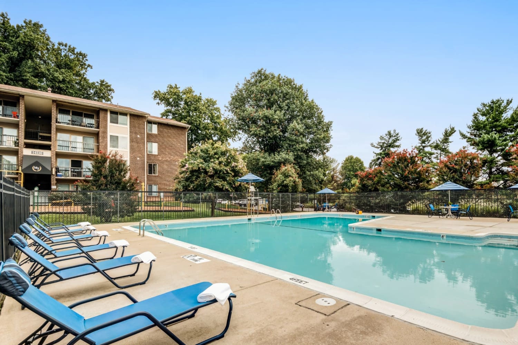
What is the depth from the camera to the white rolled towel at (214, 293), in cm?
240.2
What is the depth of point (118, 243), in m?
4.973
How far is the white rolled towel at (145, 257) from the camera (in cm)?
388.5
